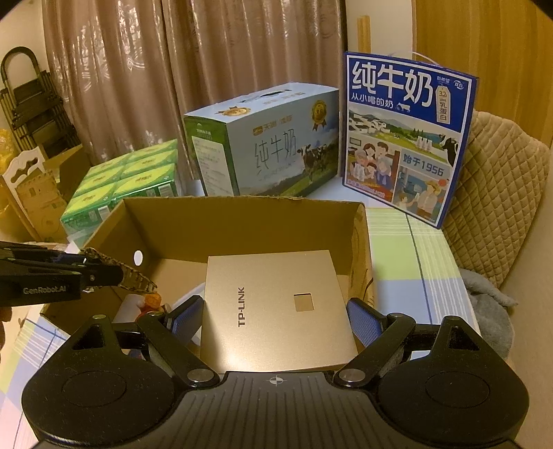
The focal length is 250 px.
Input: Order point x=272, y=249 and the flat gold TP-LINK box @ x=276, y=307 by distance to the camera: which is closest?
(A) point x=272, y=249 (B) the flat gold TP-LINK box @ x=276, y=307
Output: B
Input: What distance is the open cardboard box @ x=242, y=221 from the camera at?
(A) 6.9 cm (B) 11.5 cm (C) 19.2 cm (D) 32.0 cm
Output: D
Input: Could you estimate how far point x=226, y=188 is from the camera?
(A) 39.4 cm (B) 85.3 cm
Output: A
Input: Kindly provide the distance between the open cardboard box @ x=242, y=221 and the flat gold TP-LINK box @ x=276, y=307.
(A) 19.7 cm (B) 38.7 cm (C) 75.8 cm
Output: A
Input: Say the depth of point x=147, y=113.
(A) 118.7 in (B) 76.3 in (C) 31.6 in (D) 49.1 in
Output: D
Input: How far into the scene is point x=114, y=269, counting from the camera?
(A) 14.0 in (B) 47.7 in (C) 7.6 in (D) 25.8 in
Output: C
